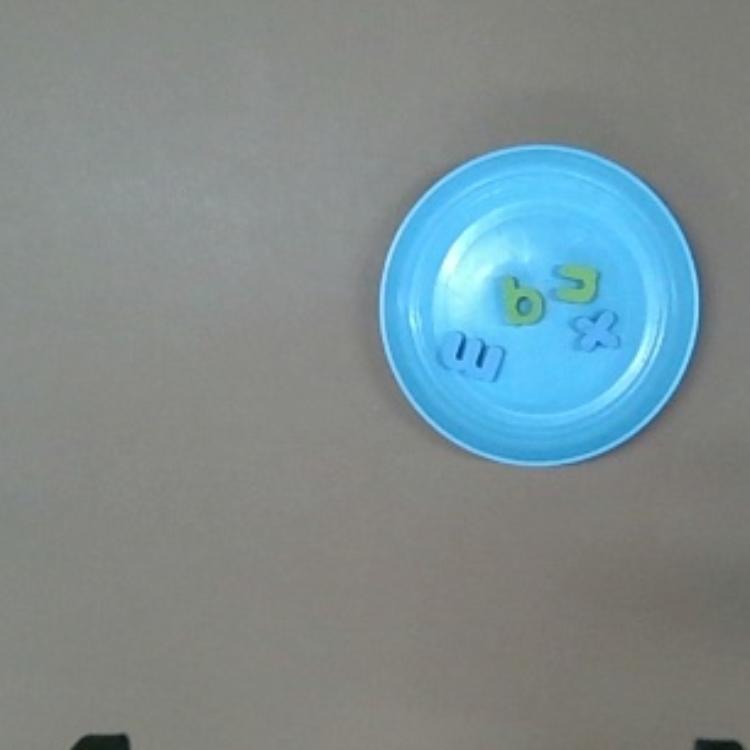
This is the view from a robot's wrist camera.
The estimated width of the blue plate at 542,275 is 19.9 centimeters.
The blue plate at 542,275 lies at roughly 60.8 centimeters from the camera.
